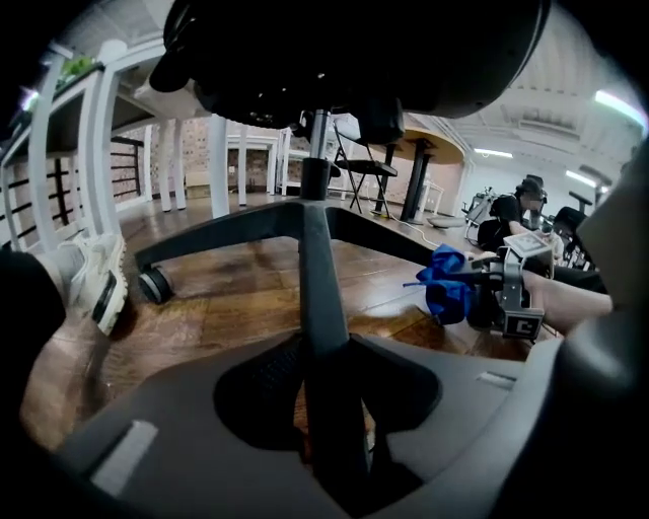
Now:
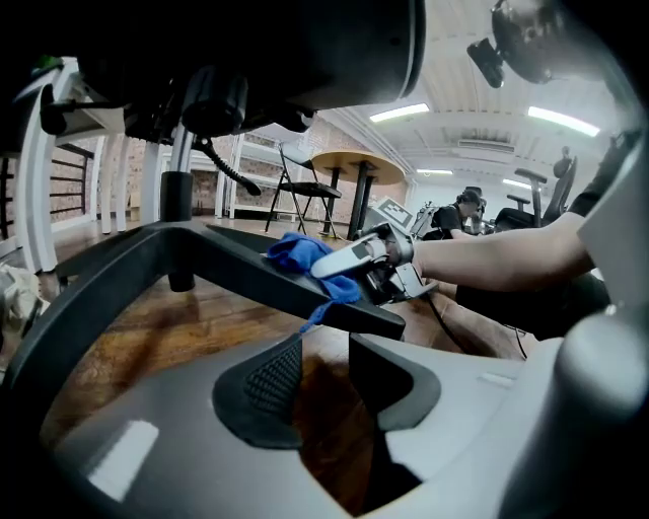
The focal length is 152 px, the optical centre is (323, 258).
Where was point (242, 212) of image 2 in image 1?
[294, 189]
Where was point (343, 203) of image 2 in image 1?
[394, 180]
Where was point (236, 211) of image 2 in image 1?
[288, 188]
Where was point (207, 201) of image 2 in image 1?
[259, 178]
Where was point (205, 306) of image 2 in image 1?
[286, 275]
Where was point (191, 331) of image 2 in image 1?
[279, 297]
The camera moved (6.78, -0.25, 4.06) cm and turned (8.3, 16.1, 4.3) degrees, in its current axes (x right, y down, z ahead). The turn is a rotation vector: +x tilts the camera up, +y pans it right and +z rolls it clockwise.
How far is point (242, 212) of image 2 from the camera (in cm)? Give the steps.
Same point in image 1: (294, 189)
Lens distortion: too large to triangulate
Depth ≈ 224.5 cm
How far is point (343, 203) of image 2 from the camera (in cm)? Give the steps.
Same point in image 1: (394, 180)
Lens distortion: too large to triangulate
Depth ≈ 379.7 cm
